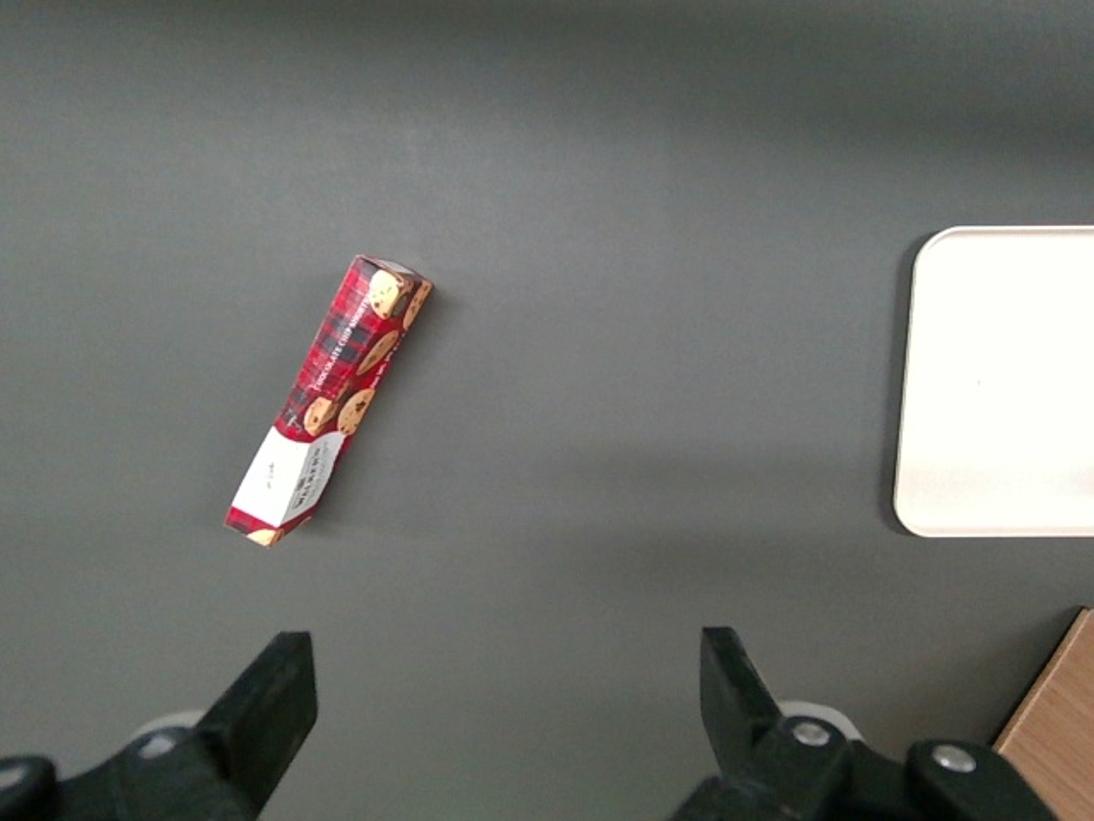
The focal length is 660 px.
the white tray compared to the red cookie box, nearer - The red cookie box
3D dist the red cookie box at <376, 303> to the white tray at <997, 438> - 51.5 centimetres
